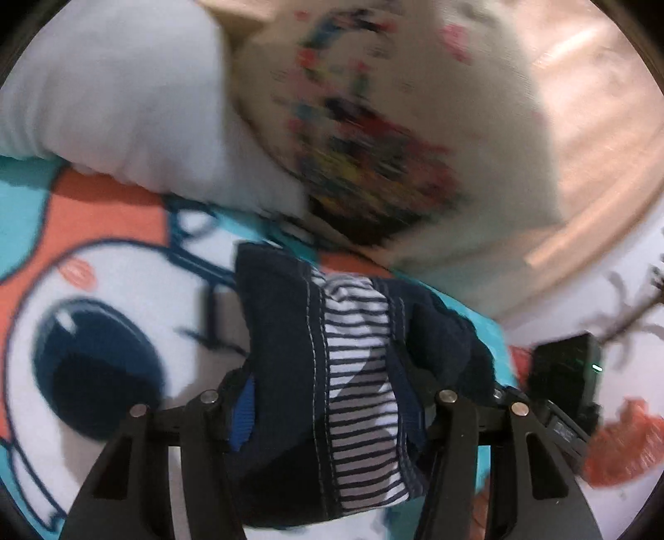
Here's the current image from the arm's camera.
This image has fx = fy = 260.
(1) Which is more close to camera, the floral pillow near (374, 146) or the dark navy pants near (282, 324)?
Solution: The dark navy pants
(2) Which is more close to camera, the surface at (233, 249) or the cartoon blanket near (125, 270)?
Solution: The cartoon blanket near (125, 270)
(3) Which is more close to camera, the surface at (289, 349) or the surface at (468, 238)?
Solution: The surface at (289, 349)
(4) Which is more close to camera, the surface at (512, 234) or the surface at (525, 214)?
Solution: The surface at (525, 214)
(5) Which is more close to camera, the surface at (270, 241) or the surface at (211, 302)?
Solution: The surface at (211, 302)
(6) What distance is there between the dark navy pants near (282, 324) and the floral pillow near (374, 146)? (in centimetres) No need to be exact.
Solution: 13cm
